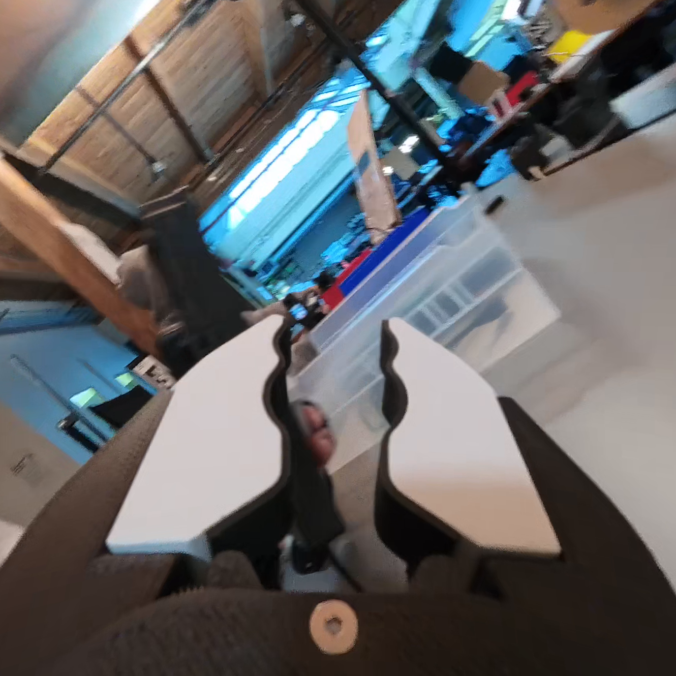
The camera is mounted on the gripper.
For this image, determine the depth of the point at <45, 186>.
160.9 inches
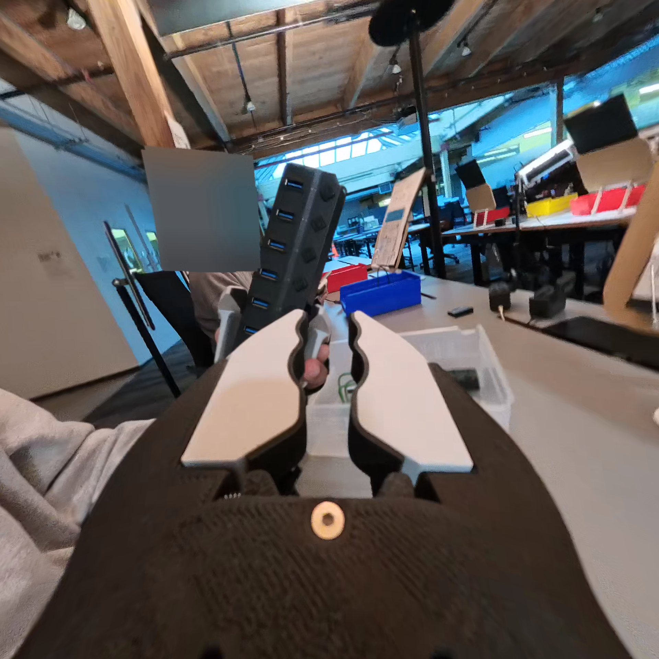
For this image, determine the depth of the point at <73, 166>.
144.4 inches
